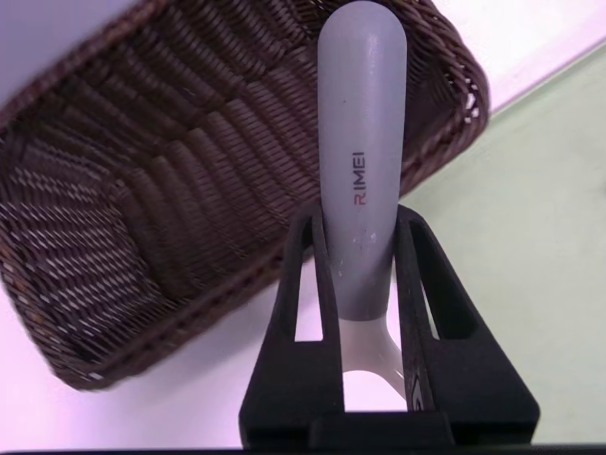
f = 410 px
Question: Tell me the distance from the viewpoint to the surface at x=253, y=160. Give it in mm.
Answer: 342 mm.

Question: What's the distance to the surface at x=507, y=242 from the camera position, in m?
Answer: 0.279 m.

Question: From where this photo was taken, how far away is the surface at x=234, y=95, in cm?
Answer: 35.0 cm.

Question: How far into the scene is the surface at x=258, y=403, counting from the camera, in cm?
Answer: 8.4 cm.

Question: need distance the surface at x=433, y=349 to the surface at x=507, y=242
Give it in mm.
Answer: 219 mm.

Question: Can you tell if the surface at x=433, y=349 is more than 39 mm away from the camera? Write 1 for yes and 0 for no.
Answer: 1

